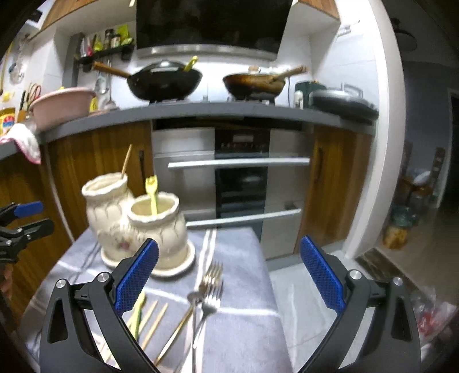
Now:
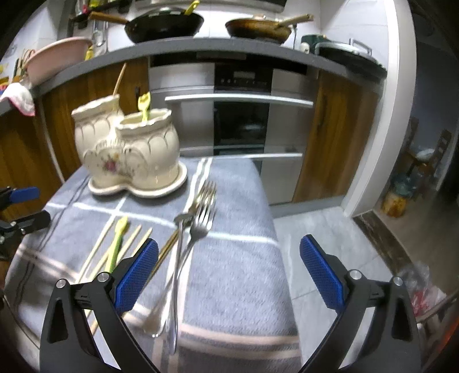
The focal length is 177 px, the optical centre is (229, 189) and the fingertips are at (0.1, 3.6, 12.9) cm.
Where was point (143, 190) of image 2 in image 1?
[156, 268]
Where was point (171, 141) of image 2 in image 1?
[180, 229]
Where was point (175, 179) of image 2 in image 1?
[184, 258]
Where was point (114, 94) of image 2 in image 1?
[122, 175]
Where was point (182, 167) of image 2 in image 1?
[190, 246]
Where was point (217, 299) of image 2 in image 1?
[228, 361]
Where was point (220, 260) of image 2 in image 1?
[229, 331]
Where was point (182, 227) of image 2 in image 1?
[195, 304]
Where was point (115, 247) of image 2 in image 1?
[136, 319]
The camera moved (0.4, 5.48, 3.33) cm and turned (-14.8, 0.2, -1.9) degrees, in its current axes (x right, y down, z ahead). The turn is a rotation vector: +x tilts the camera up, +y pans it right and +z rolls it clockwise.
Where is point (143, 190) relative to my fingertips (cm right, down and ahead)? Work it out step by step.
Same point in image 1: (156, 268)
Lens distortion: too large to triangulate
Depth by eye ≈ 23.2 cm
Right of the camera ≈ -12.3 cm
Down from the camera ≈ 0.1 cm
Offset = (right, down, depth) - fingertips = (-12.3, 0.1, 23.2) - (0.1, 3.6, 12.9) = (-12.4, -3.5, 10.3) cm
Between the fingers? no
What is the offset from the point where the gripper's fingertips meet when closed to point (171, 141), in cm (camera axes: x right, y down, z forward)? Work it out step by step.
Same point in image 1: (180, 229)
Lens distortion: too large to triangulate
Depth by eye ≈ 21.8 cm
Right of the camera ≈ -7.7 cm
Down from the camera ≈ -6.3 cm
Offset = (right, down, depth) - fingertips = (-7.7, -6.3, 21.8) - (0.1, 3.6, 12.9) = (-7.8, -9.9, 8.9) cm
Between the fingers? no
